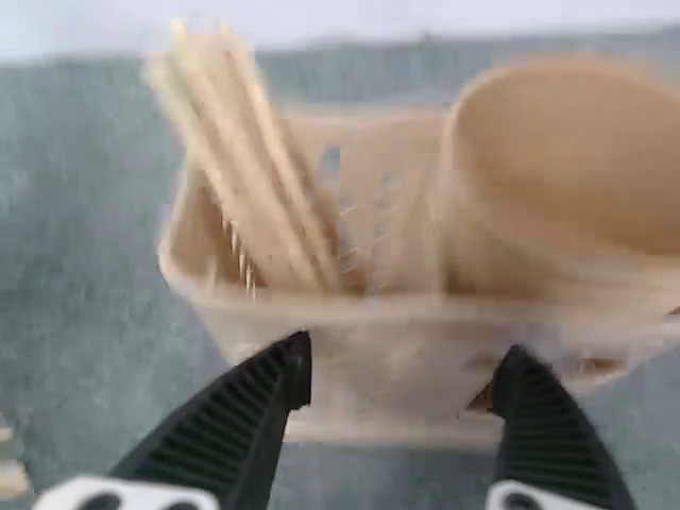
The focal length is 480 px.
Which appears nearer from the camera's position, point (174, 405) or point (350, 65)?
point (174, 405)

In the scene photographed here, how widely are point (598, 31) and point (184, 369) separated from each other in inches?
16.07

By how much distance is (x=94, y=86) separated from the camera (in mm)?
360

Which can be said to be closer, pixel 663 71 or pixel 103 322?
pixel 103 322

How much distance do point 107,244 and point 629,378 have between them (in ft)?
0.995

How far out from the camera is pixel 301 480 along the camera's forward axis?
228mm

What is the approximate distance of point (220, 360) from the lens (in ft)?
0.835

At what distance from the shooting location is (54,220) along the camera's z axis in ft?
0.997

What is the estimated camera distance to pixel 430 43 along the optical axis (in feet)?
1.273

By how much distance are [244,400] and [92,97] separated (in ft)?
1.110

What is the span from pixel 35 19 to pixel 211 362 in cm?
33.5

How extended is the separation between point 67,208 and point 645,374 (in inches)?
13.85

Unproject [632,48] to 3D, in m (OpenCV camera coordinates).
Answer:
(0.229, -0.167, 0.386)

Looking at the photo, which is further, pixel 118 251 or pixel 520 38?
pixel 520 38

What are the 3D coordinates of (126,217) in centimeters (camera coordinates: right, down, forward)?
(-13.8, -2.4, 30.0)

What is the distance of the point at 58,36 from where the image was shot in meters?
0.393

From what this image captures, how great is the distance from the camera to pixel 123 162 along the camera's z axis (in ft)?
1.060

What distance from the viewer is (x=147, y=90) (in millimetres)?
357

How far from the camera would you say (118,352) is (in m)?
0.258

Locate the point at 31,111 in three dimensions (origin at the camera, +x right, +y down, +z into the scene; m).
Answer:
(-0.232, -0.106, 0.351)
